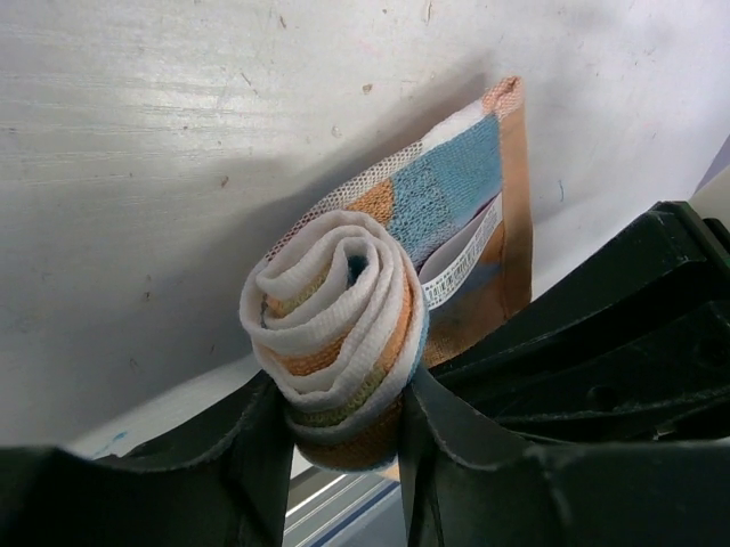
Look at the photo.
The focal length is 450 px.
- What is the depth value of the tight spiral? (in cm) Format: JSON
- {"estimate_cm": 10.5}
